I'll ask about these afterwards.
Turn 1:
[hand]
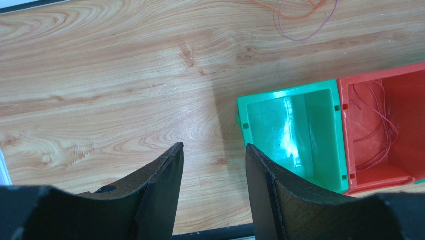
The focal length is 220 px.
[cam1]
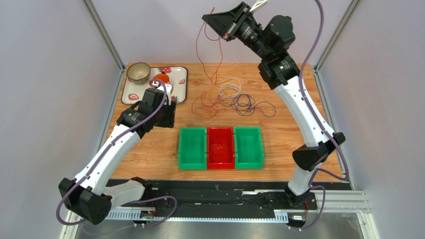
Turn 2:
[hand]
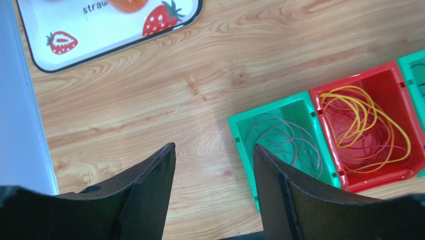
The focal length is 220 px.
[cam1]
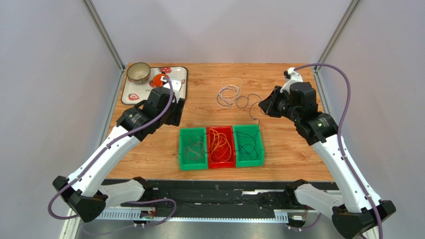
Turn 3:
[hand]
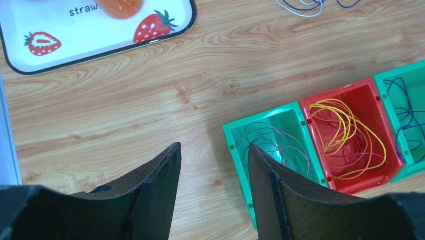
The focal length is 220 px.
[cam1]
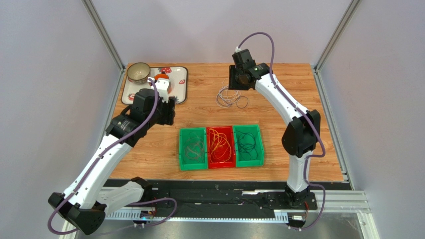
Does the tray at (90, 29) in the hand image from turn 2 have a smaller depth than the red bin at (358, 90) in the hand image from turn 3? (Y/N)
N.
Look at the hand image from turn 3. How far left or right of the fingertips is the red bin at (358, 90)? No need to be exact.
231 mm right.
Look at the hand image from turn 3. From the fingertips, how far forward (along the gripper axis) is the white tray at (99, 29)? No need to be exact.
308 mm.
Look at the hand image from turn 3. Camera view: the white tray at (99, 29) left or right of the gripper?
Left.
